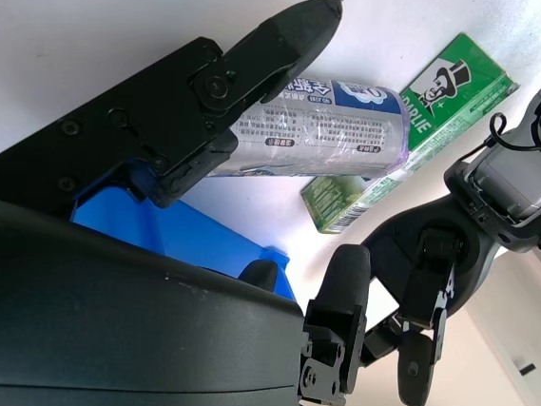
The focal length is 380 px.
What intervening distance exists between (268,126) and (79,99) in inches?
3.27

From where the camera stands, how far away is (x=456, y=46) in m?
0.187

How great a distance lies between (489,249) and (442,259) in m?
0.028

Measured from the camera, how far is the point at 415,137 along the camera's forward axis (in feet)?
0.666

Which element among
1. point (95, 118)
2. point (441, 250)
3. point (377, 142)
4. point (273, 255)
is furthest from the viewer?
point (273, 255)

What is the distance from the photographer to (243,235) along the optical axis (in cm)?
29.6

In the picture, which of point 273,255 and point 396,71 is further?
point 273,255

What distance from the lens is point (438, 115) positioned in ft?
0.637

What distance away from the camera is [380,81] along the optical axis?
19.9 centimetres

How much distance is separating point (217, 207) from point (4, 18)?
154 mm

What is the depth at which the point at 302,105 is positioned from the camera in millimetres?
147

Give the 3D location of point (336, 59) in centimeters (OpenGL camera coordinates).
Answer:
(3.2, 6.9, -18.0)

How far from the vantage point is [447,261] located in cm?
22.6

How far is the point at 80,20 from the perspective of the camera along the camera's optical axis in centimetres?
13.4

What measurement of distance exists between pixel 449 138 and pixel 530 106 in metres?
0.039

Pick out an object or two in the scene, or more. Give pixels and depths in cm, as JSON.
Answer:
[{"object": "pack", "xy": [318, 126], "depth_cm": 15.0}]

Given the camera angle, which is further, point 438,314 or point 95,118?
point 438,314

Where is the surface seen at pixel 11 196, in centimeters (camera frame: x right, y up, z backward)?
(-4.6, 0.1, -6.7)
